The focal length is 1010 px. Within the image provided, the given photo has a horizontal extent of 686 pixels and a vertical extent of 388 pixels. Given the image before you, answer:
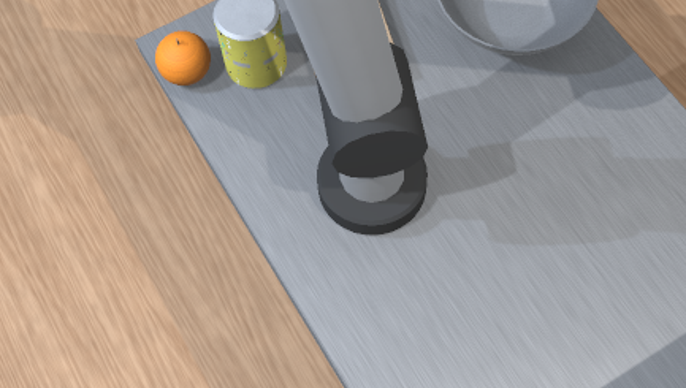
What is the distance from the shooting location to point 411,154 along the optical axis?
972 mm

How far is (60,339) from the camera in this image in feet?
5.651

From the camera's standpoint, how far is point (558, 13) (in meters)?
1.222

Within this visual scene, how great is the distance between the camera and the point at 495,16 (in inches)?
48.40

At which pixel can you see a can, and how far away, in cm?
(251,37), 110.4 cm

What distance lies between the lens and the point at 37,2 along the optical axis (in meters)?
2.026

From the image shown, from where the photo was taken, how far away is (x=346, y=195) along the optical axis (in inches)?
43.26

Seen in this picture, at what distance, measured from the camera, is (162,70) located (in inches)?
46.07

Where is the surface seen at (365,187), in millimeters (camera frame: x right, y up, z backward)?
(24, 7, -1063)

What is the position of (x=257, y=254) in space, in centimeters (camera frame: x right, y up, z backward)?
(-15.0, -10.6, -177.6)

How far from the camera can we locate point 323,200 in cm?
110.1
